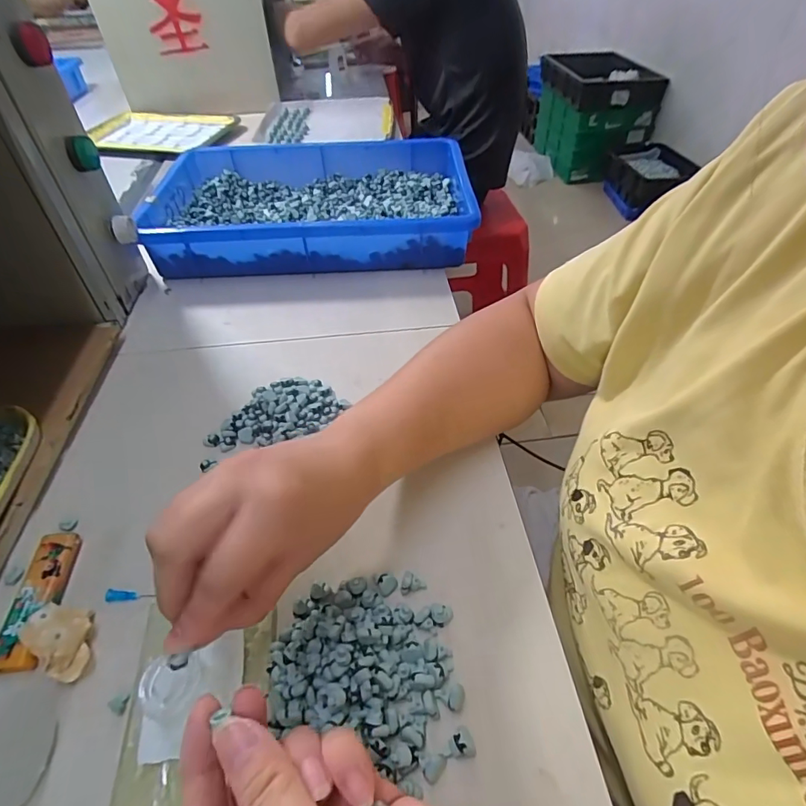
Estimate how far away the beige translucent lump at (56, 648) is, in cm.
26.1
